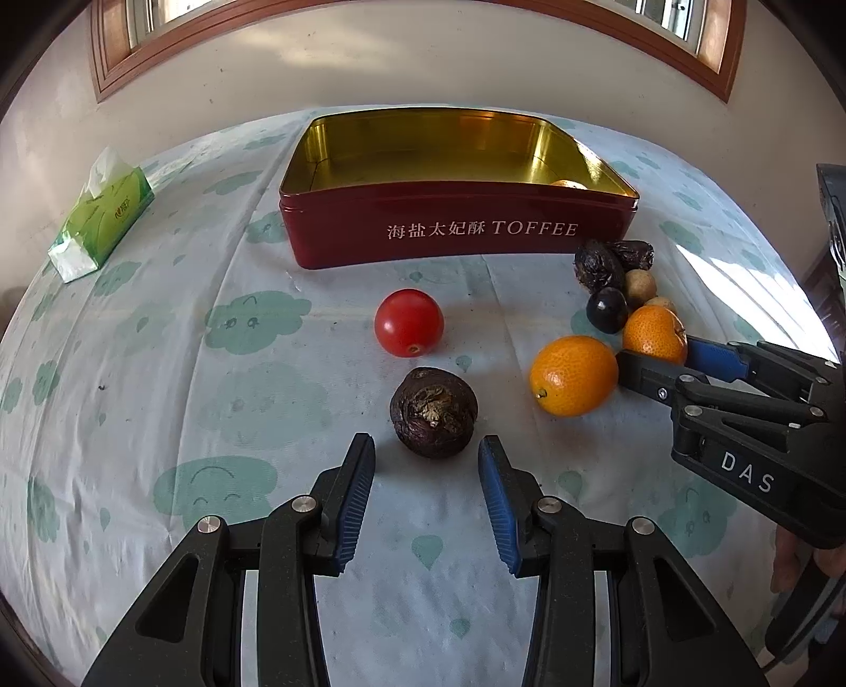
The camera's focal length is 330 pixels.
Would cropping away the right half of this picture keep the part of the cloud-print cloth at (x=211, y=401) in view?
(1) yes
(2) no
(1) yes
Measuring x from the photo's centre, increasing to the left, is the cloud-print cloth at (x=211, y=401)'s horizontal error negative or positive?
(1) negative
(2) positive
(2) positive
